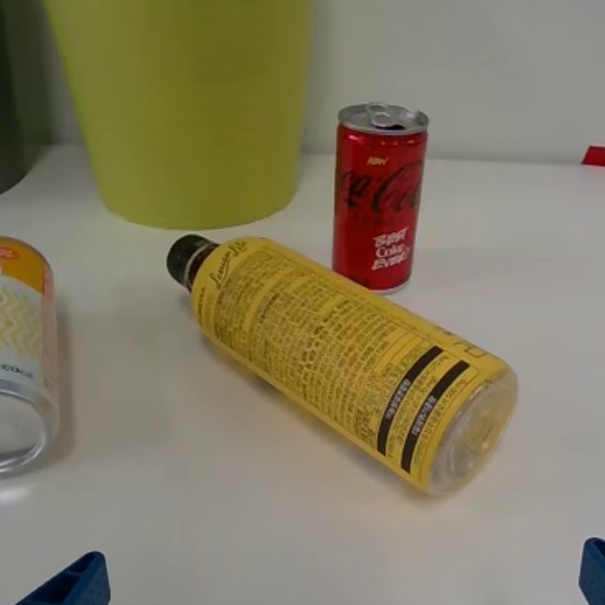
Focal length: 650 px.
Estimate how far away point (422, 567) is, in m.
0.25
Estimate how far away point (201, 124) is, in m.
0.43
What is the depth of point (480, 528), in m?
0.27
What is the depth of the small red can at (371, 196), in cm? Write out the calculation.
True span ≈ 5.0 cm
Edge pixels: (335, 193), (419, 202)
Apparent span = √((419 - 335)² + (202 - 193)²) = 84 px
Distance from the camera = focal length · true span / apparent span = 650 · 5.0 / 84 = 38.7 cm
